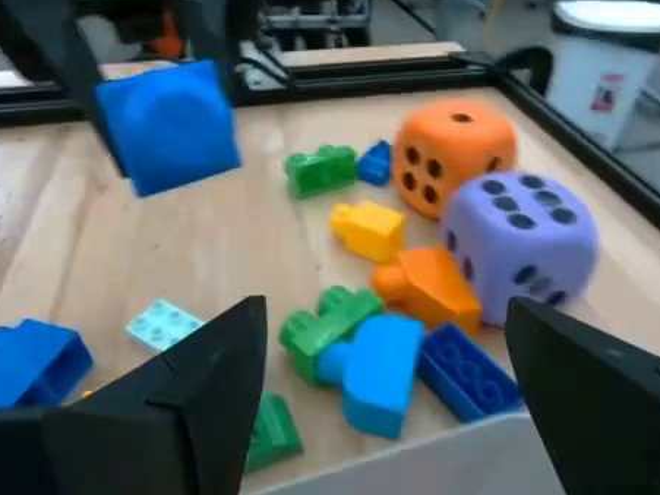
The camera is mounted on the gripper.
A laser rangefinder at the camera fires one pulse that strikes both the blue block at pixel x=164, y=106 and the orange die at pixel x=454, y=142. Does the reflection off the blue block at pixel x=164, y=106 come back later?
No

Is the gripper's left side, from the camera's view, the side facing the orange die at pixel x=454, y=142?
No

Suppose the blue block at pixel x=164, y=106 and the green block at pixel x=321, y=172 were aligned directly in front of the lens, one behind the other. Which would hide the other, the blue block at pixel x=164, y=106 or the green block at pixel x=321, y=172?
The blue block

If the gripper moved a little to the right in this view, would it get closer to the orange die at pixel x=454, y=142?
Yes

If this photo were rotated 180 degrees, which side of the green block at pixel x=321, y=172 would the blue block at pixel x=164, y=106 be on: left or right?
Right

